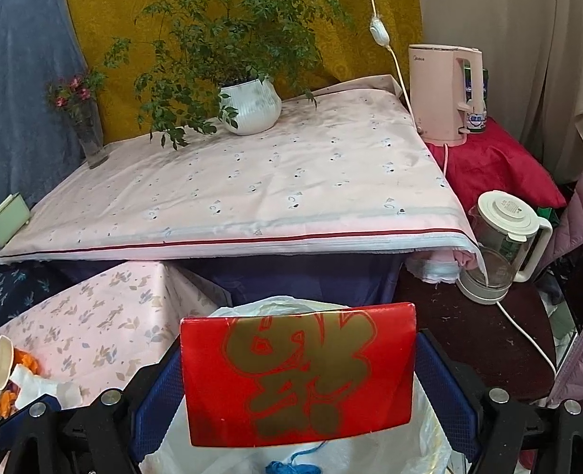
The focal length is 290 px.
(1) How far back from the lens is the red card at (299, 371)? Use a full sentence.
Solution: The depth at the red card at (299, 371) is 9.8cm.
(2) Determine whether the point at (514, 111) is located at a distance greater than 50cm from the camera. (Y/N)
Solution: Y.
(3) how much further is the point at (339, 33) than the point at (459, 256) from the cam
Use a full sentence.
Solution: The front-to-back separation from the point at (459, 256) back to the point at (339, 33) is 36.3cm.
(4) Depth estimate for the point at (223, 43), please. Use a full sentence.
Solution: The point at (223, 43) lies at roughly 55.7cm from the camera.
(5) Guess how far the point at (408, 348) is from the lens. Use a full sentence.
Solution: The image puts the point at (408, 348) at a depth of 10.2cm.
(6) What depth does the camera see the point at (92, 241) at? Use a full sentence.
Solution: The image puts the point at (92, 241) at a depth of 46.4cm.
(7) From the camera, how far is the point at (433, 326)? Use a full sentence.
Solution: The camera sees the point at (433, 326) at a depth of 53.3cm.
